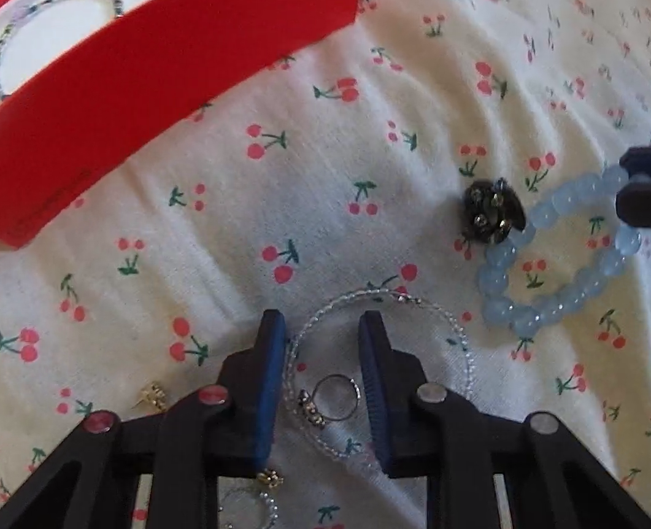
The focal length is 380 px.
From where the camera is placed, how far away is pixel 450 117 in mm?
133

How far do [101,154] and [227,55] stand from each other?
0.183 feet

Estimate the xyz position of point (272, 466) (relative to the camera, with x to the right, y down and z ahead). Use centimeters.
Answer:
(-1.7, 6.5, 10.8)

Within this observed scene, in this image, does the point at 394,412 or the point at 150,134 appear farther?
the point at 150,134

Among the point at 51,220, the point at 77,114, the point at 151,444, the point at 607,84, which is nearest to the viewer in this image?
the point at 151,444

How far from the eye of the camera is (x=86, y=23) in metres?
0.095

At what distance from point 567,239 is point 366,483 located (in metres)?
0.117

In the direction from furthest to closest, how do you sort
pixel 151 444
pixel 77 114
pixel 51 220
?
pixel 51 220
pixel 77 114
pixel 151 444

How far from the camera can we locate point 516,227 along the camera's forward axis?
0.125 metres

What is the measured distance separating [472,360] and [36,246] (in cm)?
16.3

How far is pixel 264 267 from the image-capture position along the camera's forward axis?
0.387ft

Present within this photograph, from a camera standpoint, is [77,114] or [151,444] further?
[77,114]

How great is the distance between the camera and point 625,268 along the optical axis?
0.403 feet

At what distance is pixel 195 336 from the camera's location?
112 millimetres

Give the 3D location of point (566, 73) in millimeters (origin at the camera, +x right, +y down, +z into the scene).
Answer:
(128, -97, 149)

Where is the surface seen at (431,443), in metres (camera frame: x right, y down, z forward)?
(0.021, 0.037, 0.069)

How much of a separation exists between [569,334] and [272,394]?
4.50 inches

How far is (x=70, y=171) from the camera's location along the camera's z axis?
0.339ft

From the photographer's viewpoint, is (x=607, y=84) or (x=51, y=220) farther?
(x=607, y=84)

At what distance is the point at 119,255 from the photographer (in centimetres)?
11.3

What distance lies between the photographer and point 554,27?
0.155 m

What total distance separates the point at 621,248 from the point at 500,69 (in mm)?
88

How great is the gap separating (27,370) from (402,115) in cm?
16.7
